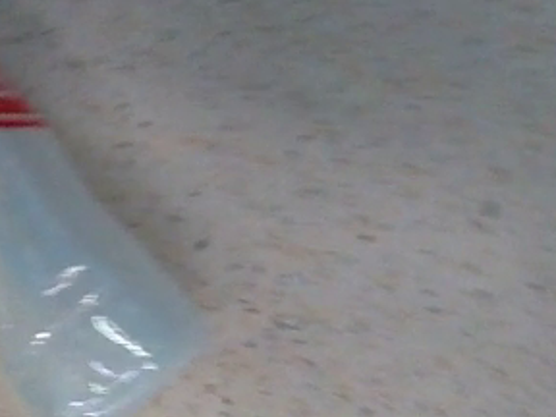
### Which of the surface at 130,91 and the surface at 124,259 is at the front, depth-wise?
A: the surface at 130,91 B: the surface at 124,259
B

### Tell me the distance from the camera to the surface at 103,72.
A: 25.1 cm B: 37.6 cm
A

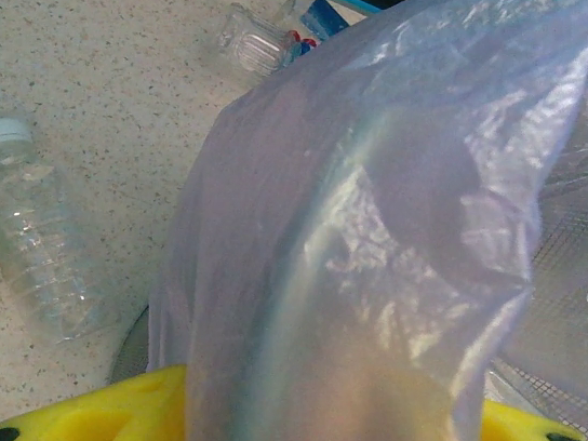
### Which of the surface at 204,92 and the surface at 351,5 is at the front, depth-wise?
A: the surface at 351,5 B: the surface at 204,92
B

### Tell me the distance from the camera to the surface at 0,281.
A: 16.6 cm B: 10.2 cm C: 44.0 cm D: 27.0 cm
D

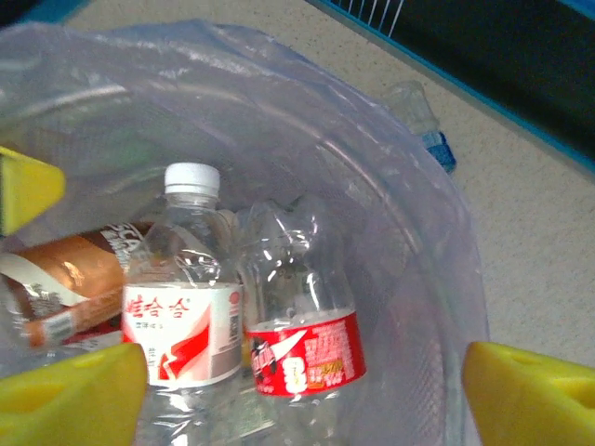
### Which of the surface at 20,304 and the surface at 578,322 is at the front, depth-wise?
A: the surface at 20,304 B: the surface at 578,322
A

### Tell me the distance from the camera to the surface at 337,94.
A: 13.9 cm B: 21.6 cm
A

